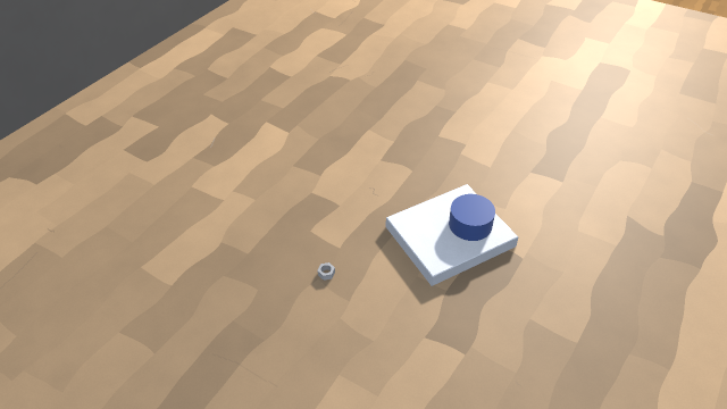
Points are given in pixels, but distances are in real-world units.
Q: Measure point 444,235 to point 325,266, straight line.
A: About 8.0 cm
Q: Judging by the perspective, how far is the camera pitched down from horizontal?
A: About 46°
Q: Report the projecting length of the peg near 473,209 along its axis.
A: About 1.5 cm
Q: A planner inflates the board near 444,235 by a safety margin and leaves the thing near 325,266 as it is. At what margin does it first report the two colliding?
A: About 4.8 cm
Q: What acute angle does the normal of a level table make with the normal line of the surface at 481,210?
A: About 0°
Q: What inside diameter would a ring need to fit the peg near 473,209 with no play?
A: About 2.9 cm
